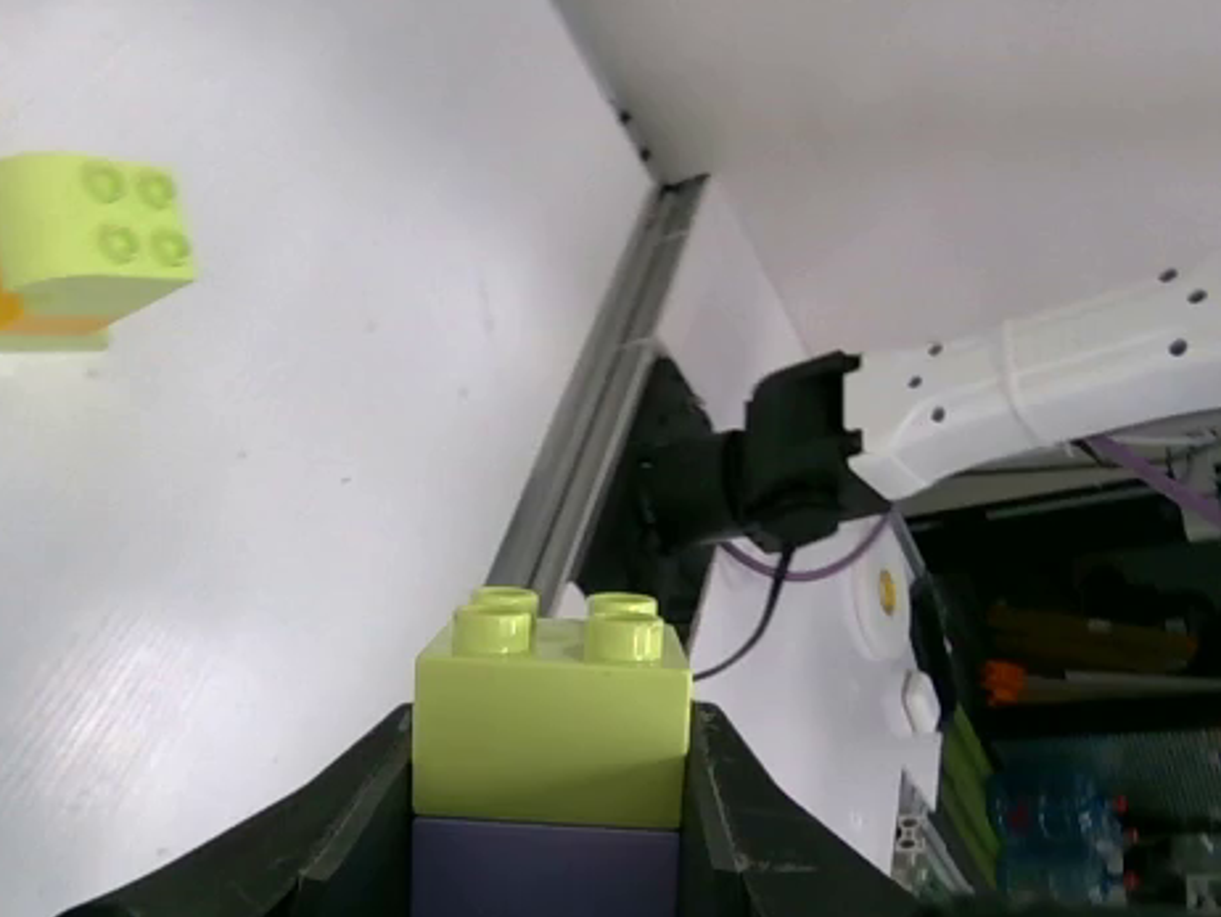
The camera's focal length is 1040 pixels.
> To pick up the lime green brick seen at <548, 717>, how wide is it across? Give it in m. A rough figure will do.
0.03 m
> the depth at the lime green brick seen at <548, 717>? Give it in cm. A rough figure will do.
12 cm
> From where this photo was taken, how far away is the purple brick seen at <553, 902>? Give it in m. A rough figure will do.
0.12 m
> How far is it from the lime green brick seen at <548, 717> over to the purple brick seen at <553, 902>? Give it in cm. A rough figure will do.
2 cm
